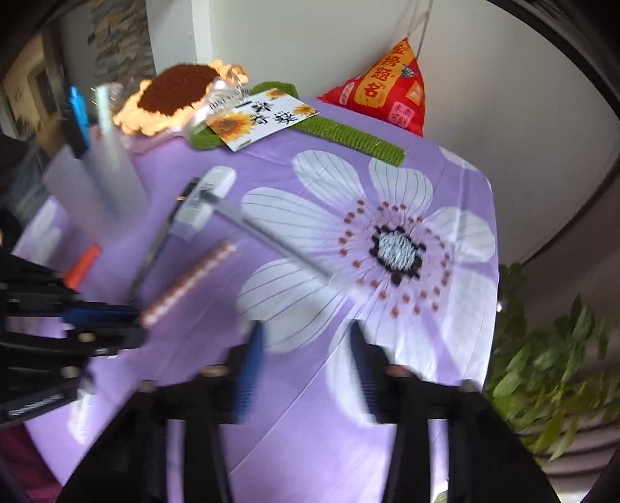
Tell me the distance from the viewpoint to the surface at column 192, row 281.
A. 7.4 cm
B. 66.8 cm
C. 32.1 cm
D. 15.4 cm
D. 15.4 cm
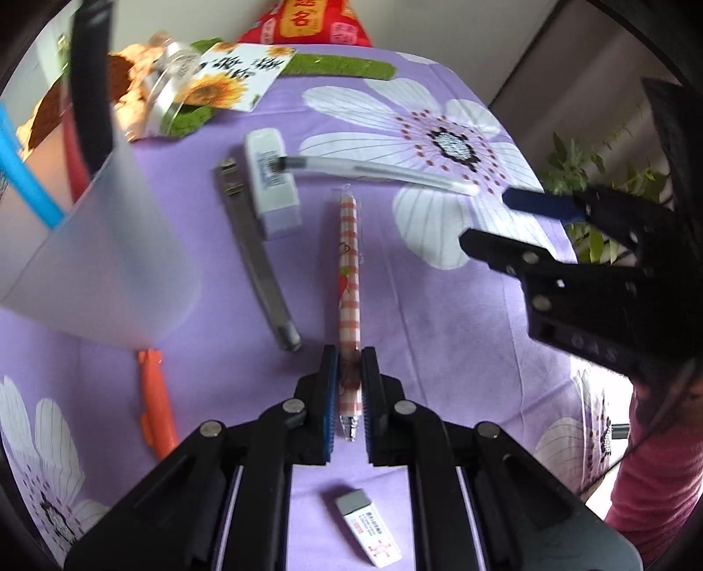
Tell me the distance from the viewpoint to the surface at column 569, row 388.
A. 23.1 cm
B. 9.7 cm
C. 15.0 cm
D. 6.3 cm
C. 15.0 cm
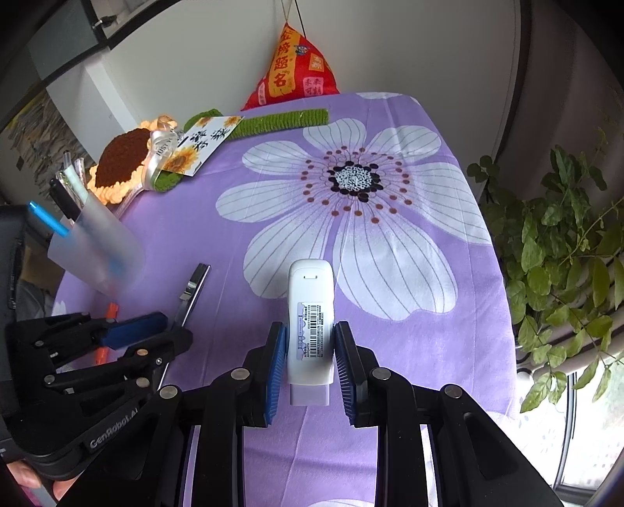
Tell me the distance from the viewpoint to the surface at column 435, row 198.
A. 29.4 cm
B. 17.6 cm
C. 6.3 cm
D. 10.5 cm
B. 17.6 cm
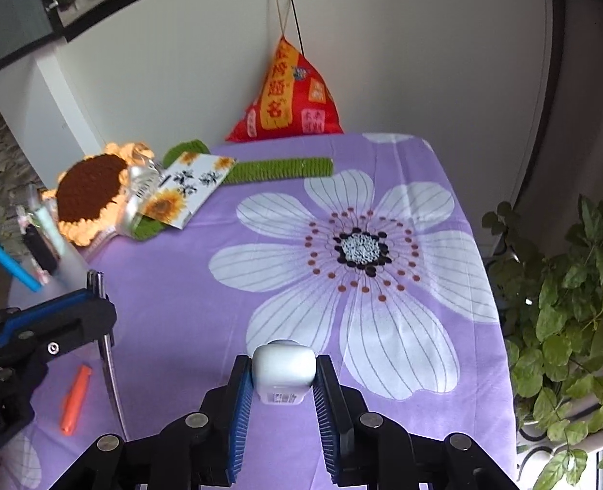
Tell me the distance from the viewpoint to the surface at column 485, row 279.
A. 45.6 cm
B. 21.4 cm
B. 21.4 cm
